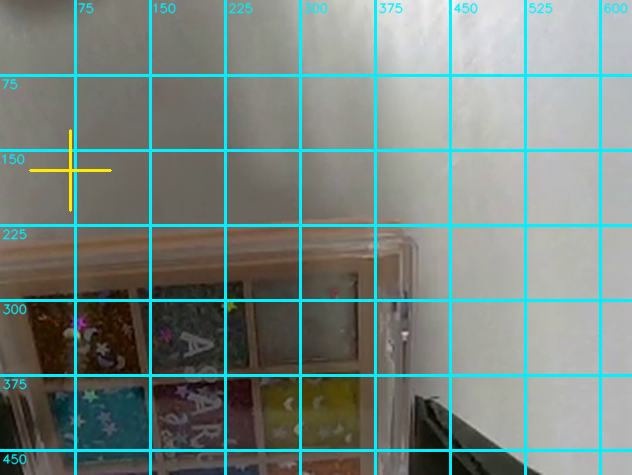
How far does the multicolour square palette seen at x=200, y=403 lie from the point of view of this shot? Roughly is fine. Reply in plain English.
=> Its depth is about 5 inches.
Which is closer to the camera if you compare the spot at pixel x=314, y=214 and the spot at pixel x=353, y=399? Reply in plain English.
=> Going with the spot at pixel x=353, y=399.
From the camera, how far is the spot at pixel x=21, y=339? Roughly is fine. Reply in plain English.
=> Estimated at 5 inches.
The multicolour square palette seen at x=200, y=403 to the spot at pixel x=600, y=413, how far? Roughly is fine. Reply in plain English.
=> Just about 4 inches.
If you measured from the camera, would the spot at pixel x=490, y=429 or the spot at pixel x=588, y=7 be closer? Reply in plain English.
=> The spot at pixel x=588, y=7, it seems.
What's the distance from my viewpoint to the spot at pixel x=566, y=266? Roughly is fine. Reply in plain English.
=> 7 inches, roughly.
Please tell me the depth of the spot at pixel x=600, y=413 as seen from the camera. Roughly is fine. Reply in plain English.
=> About 8 inches from the camera.
